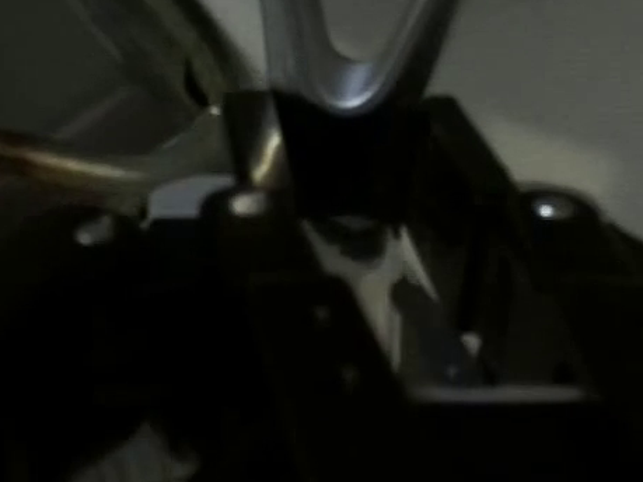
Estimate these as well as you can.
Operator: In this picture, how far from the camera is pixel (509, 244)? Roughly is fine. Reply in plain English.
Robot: I'd say 0.13 meters.
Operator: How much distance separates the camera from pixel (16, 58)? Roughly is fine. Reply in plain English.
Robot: Depth: 0.22 meters.
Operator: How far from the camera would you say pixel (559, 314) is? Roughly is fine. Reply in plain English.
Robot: Estimated at 0.11 meters.
